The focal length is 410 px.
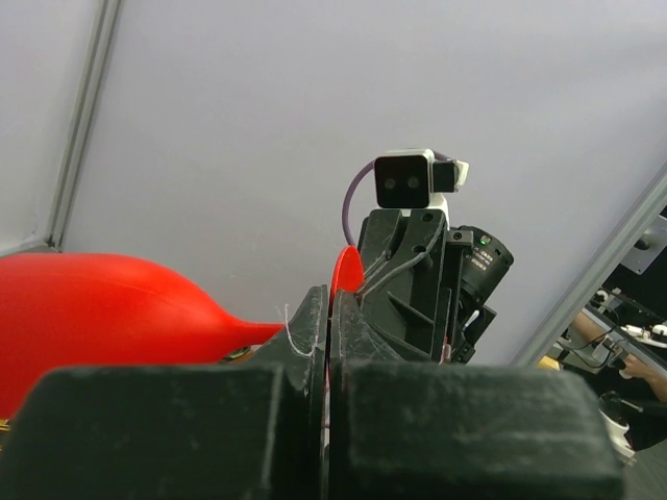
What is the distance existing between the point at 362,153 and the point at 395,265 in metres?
0.55

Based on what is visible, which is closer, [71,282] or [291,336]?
[291,336]

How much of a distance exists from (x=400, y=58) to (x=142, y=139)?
0.54 meters

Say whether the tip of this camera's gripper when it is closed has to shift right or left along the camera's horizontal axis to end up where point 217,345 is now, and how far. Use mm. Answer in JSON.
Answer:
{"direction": "left", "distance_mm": 47}

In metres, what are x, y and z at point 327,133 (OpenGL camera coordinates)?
(-0.011, 0.218, -0.755)

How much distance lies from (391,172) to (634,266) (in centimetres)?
71.0

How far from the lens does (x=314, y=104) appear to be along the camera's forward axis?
0.75 meters

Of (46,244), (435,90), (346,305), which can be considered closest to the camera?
(346,305)

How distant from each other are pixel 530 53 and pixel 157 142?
2.324 feet

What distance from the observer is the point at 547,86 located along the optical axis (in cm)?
65.1

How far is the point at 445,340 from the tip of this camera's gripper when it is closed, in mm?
120

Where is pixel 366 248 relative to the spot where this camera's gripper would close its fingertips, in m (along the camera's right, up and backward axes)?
(0.023, 0.019, -0.107)

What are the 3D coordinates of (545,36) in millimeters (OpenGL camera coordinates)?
(333, 338, -634)

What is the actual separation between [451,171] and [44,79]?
0.80 metres

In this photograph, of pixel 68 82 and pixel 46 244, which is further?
pixel 46 244

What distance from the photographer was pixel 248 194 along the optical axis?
32.35 inches

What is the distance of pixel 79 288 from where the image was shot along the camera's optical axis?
0.542 ft

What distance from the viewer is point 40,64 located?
28.05 inches

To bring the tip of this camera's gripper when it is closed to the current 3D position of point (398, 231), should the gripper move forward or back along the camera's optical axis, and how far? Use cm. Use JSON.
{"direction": "forward", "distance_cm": 12.1}

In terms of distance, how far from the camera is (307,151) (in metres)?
0.77

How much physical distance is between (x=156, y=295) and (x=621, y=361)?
117.1 centimetres

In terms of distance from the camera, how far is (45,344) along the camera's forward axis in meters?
0.15

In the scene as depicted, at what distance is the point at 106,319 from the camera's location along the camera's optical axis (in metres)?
0.16

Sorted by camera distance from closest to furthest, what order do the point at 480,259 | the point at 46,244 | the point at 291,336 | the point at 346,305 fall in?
the point at 291,336
the point at 346,305
the point at 480,259
the point at 46,244

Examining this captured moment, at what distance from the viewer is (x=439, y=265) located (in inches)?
9.94

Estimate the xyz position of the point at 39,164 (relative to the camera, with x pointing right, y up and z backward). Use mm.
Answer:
(-596, 178, -817)

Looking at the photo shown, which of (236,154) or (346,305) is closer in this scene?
(346,305)
